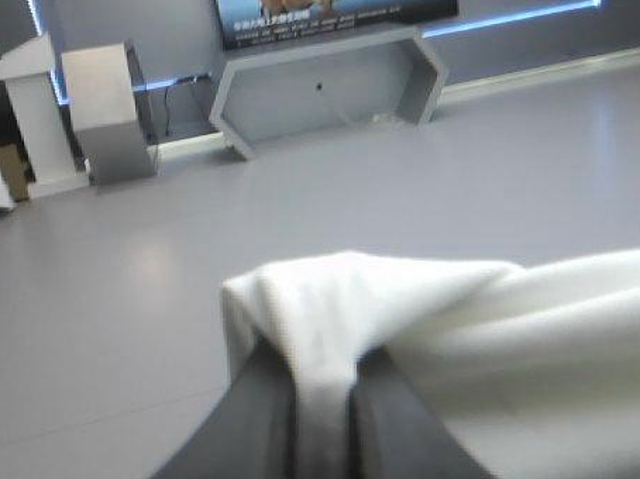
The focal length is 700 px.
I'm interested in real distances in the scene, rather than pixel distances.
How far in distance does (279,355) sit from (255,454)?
2.5 centimetres

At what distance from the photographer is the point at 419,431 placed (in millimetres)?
85

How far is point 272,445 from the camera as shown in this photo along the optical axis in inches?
3.29

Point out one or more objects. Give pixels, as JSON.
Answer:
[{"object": "T-shirt", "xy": [350, 306]}]

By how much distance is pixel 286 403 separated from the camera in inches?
3.66

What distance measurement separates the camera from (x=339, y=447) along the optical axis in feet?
0.320

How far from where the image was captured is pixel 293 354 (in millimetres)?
103

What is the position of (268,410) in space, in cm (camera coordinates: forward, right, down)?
(8.8, -0.6, 2.1)

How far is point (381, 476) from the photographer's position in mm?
76

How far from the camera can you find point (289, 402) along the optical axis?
0.094 meters

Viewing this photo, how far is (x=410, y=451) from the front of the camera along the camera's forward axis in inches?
3.14

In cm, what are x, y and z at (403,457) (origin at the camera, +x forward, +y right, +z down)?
(7.9, 0.9, 2.4)
